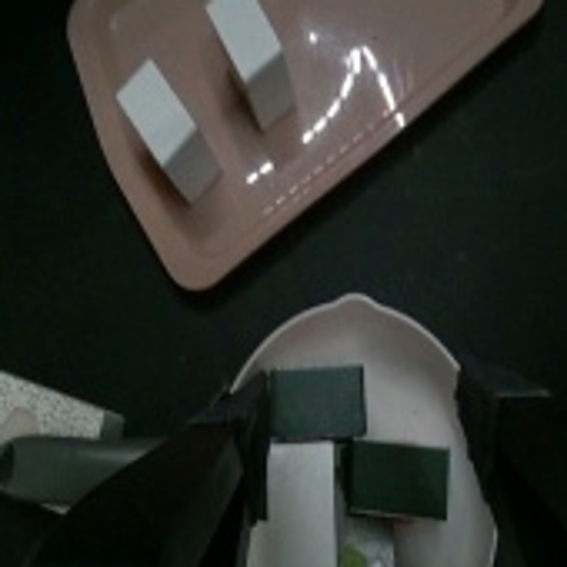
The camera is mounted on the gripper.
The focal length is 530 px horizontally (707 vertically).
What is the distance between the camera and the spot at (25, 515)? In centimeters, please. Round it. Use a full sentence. Looking through the camera, the spot at (25, 515) is about 27 centimeters away.
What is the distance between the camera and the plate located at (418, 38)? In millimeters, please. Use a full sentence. The camera sees the plate located at (418, 38) at a depth of 277 millimeters.
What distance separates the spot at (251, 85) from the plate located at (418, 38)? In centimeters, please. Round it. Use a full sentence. In the real scene, the spot at (251, 85) and the plate located at (418, 38) are separated by 9 centimeters, point to point.
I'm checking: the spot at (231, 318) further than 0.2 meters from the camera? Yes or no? yes
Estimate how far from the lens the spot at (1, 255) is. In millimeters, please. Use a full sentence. The spot at (1, 255) sits 299 millimeters from the camera.
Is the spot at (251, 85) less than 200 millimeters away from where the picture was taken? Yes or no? no
